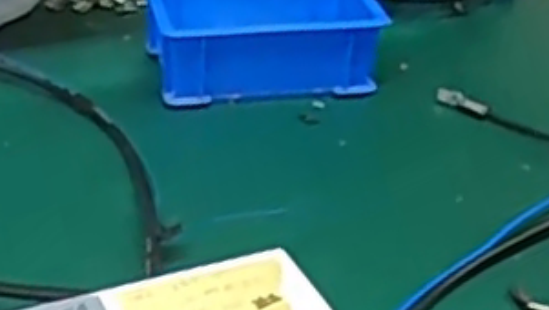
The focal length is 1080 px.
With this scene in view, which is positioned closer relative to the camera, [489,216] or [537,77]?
[489,216]

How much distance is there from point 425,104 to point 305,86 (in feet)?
0.257

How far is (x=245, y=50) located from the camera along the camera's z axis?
0.663 m

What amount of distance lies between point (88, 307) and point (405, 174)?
0.282 m

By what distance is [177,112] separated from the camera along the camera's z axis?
0.670m

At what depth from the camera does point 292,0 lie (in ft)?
2.376

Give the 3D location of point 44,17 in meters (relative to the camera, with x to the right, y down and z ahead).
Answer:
(-0.166, -0.099, 0.773)

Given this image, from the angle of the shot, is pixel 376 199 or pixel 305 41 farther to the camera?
pixel 305 41

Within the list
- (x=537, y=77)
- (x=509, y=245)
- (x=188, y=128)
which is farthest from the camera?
(x=537, y=77)

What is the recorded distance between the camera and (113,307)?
1.270 feet

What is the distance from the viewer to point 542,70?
2.515 ft

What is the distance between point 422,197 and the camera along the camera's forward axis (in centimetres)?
60.4

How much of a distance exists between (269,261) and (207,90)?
27.2cm

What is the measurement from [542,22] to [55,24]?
36.4 cm

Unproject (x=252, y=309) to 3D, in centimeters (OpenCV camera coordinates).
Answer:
(-0.8, 5.6, 39.2)

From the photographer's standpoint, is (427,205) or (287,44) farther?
(287,44)

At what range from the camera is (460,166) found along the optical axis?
2.067 feet

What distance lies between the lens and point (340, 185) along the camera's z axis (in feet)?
1.997

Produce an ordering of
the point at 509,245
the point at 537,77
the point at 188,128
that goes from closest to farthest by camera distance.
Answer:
the point at 509,245, the point at 188,128, the point at 537,77

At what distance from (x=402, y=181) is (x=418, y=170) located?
14 mm

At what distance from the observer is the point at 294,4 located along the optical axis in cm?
72.6

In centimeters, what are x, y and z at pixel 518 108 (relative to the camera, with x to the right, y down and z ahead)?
(15.5, -3.0, 69.4)

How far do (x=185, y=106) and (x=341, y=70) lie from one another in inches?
4.00
